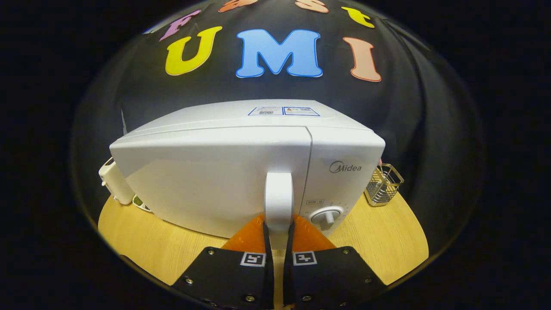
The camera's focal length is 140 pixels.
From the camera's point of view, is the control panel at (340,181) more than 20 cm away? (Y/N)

N

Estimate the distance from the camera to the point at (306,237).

~9.1 cm

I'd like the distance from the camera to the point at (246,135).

~9.2 cm

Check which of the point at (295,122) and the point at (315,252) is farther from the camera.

the point at (295,122)

